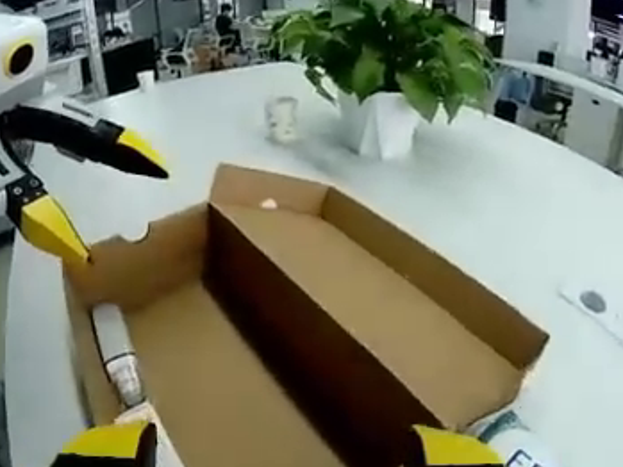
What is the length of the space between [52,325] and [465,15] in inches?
263.59

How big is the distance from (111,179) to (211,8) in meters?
6.426

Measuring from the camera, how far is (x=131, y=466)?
6.6 centimetres

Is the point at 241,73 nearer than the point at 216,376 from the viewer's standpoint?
No

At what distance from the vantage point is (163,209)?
517 mm

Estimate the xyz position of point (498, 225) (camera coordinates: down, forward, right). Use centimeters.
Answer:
(-1.4, 49.2, 26.9)

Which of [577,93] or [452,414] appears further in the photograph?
[577,93]

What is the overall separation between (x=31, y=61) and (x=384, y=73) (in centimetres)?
47.8

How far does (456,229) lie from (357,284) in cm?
23.3

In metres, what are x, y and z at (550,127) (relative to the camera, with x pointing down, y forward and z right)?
(-1.119, 3.231, 2.496)

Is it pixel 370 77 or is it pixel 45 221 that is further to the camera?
pixel 370 77

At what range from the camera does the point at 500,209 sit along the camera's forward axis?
1.734ft

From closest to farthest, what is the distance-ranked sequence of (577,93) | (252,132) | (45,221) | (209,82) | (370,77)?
(45,221), (370,77), (252,132), (209,82), (577,93)

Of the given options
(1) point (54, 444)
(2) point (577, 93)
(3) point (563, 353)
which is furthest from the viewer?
(2) point (577, 93)

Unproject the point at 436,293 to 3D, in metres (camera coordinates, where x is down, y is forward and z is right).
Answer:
(0.055, 0.336, 0.117)

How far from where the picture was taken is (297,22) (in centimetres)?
57.8

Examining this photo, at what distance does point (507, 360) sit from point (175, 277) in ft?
1.055

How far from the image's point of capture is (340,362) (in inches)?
9.09

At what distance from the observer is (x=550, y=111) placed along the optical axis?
10.741ft

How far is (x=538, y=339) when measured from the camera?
25.9 centimetres

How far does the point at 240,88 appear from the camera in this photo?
1208mm

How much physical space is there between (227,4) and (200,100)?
5919 millimetres

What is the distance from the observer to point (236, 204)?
37.6cm
